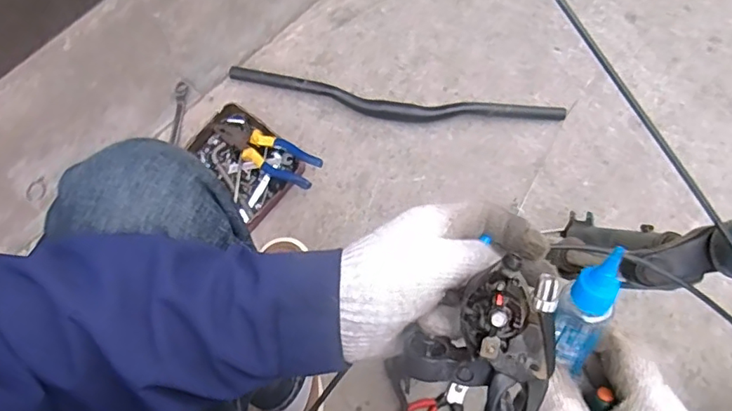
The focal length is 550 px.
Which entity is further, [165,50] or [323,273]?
[165,50]

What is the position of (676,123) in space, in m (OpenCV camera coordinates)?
(0.534, -0.142, 0.928)

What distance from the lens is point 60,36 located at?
94.9 centimetres

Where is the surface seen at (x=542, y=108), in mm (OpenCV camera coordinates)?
(290, -160, 891)

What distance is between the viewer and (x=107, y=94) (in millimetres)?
918

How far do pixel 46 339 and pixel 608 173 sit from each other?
80.6 centimetres

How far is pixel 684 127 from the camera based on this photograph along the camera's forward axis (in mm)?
921

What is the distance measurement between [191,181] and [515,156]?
0.606 meters

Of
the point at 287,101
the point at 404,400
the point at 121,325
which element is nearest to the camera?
the point at 121,325

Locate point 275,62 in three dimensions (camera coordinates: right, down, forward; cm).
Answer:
(-15.3, -24.2, 93.1)

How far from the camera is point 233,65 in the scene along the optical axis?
0.916 meters

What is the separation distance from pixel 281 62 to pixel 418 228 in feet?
2.191

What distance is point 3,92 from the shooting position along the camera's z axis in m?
0.940

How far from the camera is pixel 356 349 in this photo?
0.330 meters

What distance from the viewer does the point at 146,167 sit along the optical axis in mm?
387

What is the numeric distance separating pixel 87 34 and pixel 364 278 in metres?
0.859

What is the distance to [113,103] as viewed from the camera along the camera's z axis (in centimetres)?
91.1

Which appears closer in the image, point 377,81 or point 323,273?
point 323,273

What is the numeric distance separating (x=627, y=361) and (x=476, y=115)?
0.617m

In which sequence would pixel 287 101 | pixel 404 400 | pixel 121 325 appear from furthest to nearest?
pixel 287 101
pixel 404 400
pixel 121 325

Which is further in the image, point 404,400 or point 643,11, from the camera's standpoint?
point 643,11

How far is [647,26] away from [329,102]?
58.5 centimetres

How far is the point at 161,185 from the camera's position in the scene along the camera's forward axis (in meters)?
0.385
